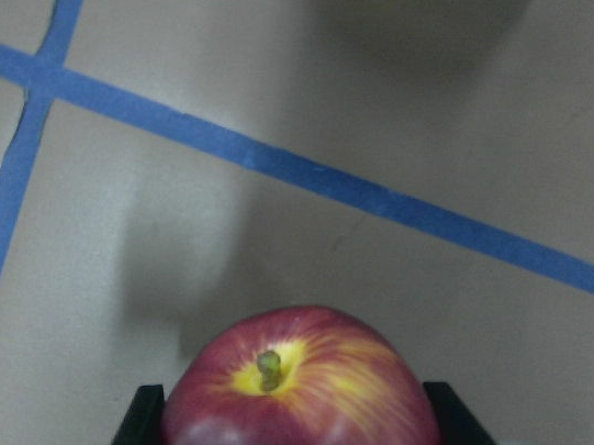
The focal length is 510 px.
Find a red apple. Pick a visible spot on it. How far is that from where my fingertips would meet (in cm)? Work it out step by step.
Where the fingertips would meet: pixel (290, 402), depth: about 16.0 cm
Red apple: pixel (300, 393), depth: about 12.9 cm
Forward = object depth - fingertip depth = 12.9 - 16.0 = -3.1 cm
Right of the fingertips: about 0.0 cm
Down from the fingertips: about -1.3 cm
Straight-line distance = sqrt(forward^2 + right^2 + down^2) = sqrt((-3.1)^2 + 0.0^2 + (-1.3)^2) = 3.4 cm
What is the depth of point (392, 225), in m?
0.17
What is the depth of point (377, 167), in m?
0.17
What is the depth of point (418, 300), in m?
0.18
